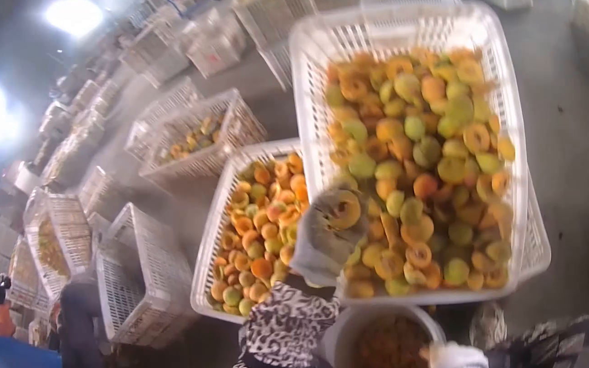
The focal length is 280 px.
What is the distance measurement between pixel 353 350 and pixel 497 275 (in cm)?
47.9

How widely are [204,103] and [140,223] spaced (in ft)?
2.348

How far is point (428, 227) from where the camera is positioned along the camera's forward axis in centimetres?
41.9

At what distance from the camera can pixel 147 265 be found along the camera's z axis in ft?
2.858

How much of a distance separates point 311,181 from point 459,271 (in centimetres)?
29.1

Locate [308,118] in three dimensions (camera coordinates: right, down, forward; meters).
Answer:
(0.022, -0.108, 0.451)

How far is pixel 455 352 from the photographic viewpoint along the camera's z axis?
0.310 m

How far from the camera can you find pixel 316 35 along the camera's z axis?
1.520ft

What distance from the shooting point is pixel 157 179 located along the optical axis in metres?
1.181

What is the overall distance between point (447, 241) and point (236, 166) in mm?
679

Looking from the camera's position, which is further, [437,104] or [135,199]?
[135,199]

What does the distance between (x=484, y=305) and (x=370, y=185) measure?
483 mm

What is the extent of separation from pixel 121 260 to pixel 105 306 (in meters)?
0.332

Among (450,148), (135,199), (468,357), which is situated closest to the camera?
(468,357)

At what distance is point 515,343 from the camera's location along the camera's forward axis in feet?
1.075

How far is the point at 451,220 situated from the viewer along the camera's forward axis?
1.417ft

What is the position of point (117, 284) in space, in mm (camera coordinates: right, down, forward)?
(-836, 422, 1038)

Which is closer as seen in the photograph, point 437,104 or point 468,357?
point 468,357

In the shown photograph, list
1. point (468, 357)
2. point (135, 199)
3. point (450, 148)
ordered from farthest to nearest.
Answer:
point (135, 199), point (450, 148), point (468, 357)

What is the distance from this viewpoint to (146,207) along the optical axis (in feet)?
5.725

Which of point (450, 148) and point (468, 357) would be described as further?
point (450, 148)

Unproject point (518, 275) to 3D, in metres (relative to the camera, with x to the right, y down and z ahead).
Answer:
(0.380, 0.145, 0.343)

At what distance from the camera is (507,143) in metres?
0.379
